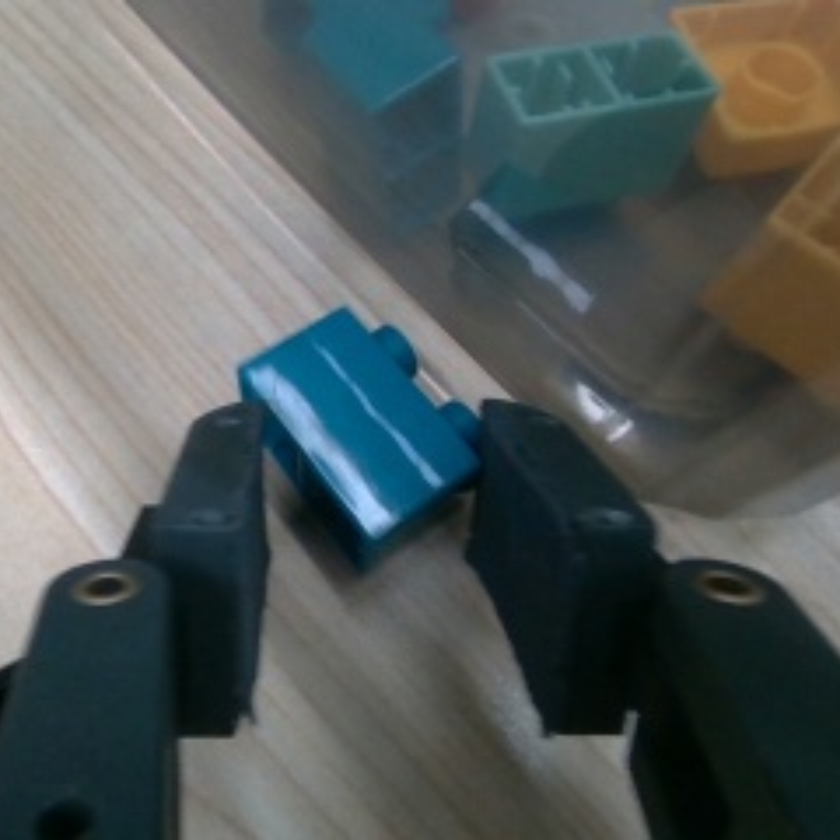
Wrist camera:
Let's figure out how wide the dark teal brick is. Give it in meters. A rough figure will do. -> Approximately 0.02 m.
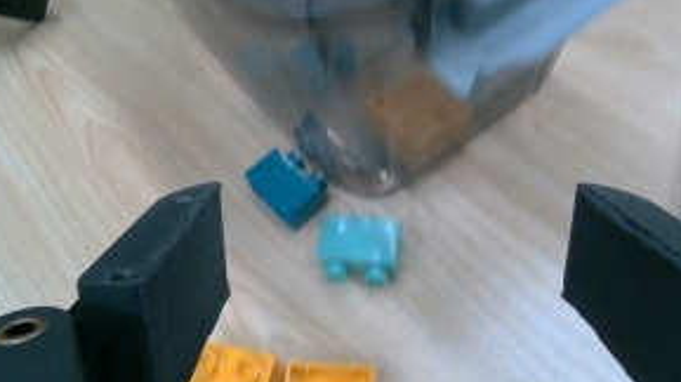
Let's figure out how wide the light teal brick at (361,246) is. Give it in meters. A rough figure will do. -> Approximately 0.03 m.
